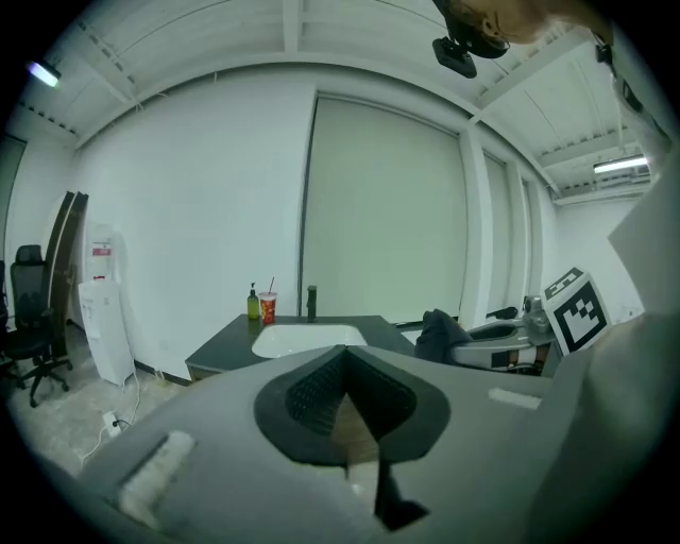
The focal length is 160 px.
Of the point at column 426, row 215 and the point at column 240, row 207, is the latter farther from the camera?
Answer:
no
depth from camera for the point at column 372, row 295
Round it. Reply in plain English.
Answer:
The camera sees the point at column 372, row 295 at a depth of 1.16 m.
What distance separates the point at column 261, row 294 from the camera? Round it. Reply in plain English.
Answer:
The camera sees the point at column 261, row 294 at a depth of 0.70 m.
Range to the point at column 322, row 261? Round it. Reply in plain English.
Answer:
The camera sees the point at column 322, row 261 at a depth of 1.10 m.
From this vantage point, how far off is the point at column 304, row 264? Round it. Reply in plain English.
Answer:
In camera coordinates, the point at column 304, row 264 has a depth of 1.08 m.
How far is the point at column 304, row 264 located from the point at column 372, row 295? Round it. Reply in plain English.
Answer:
The point at column 304, row 264 and the point at column 372, row 295 sit about 0.54 m from each other.
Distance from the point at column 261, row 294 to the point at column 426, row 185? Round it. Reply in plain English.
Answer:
The segment joining the point at column 426, row 185 and the point at column 261, row 294 has a length of 1.44 m.
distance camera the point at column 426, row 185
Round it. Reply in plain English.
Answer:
The point at column 426, row 185 lies at roughly 1.16 m from the camera.
